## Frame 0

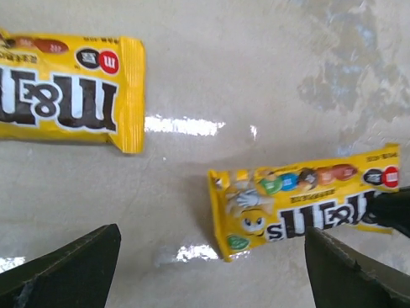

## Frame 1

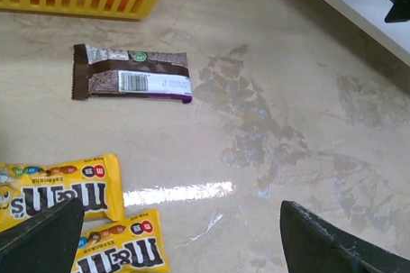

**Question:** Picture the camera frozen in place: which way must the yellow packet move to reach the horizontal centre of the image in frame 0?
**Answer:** Right.

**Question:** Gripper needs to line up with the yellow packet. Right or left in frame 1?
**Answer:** Left.

